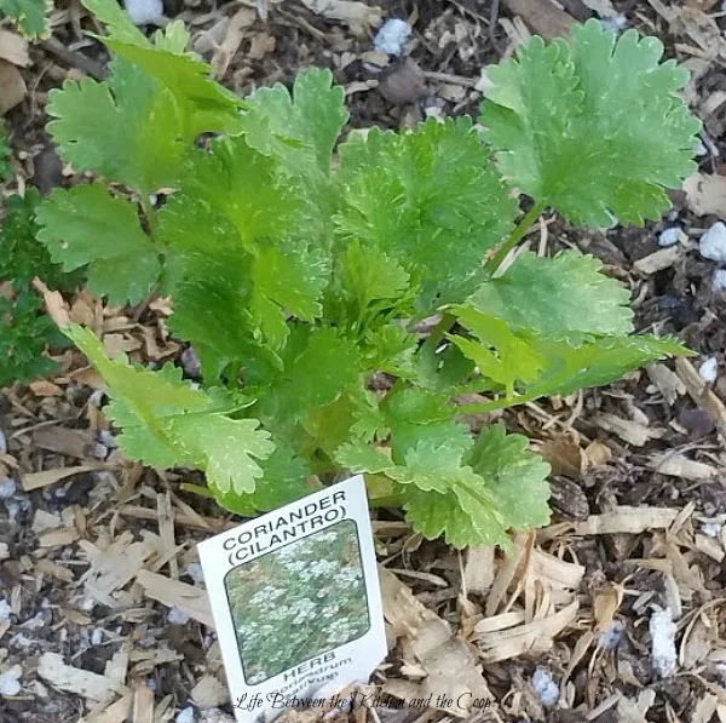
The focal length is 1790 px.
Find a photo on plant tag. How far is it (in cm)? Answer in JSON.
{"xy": [298, 601], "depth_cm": 27.5}
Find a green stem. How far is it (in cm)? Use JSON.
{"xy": [514, 237], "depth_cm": 29.4}
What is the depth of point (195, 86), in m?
0.258
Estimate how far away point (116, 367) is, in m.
0.239
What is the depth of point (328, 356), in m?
0.270
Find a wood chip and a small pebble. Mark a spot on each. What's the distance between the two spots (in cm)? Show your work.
Wood chip: at (432, 652), depth: about 29.7 cm
Small pebble: at (663, 642), depth: about 30.2 cm
Gap in the image plane: about 3.9 cm
Depth gap = 30.2 - 29.7 = 0.5 cm
Straight-line distance = sqrt(gap in the image plane^2 + depth gap^2) = sqrt(3.9^2 + 0.5^2) = 3.9 cm
